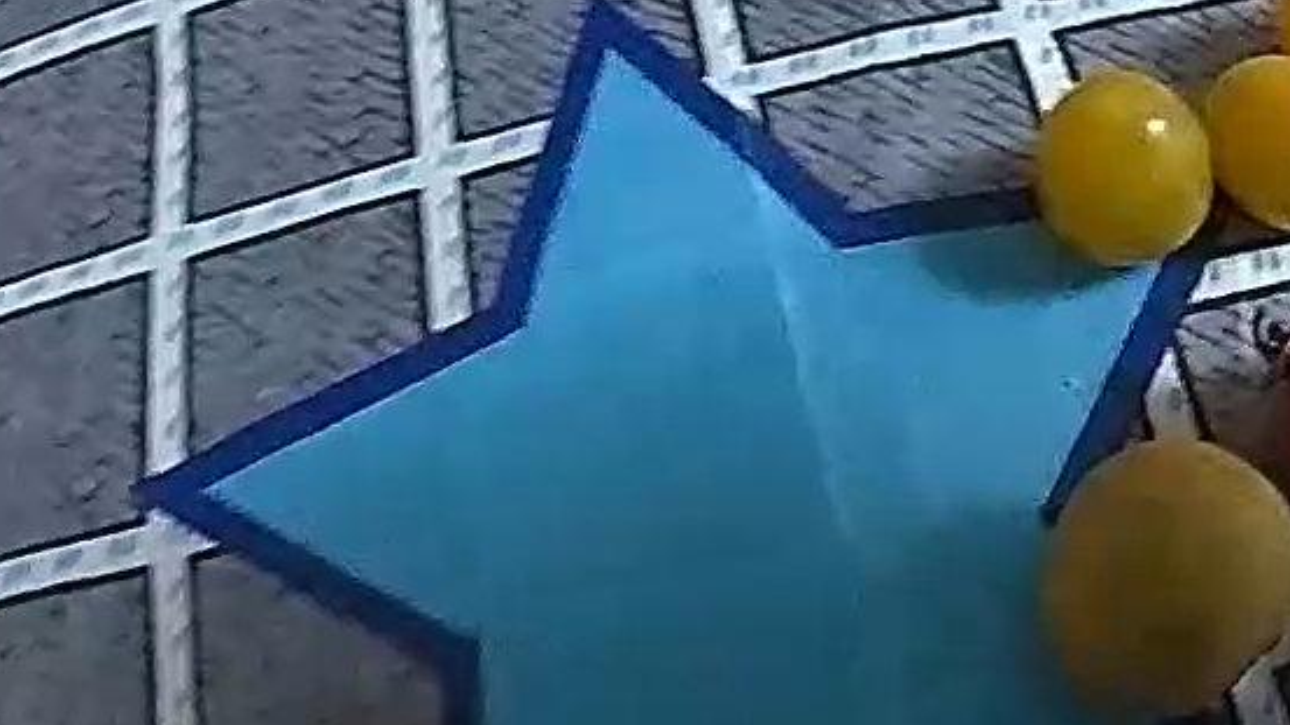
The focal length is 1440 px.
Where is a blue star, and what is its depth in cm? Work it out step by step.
Position in the image: (733, 509)
Endpoints: (437, 682), (1183, 303)
Apparent span = sqrt((1183 - 437)^2 + (682 - 303)^2) = 837 px
True span: about 9.4 cm
Depth = focal length * true span / apparent span = 1440 * 9.4 / 837 = 16.2 cm
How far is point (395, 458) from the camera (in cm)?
16.5
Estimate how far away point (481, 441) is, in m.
0.16
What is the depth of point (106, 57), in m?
0.20
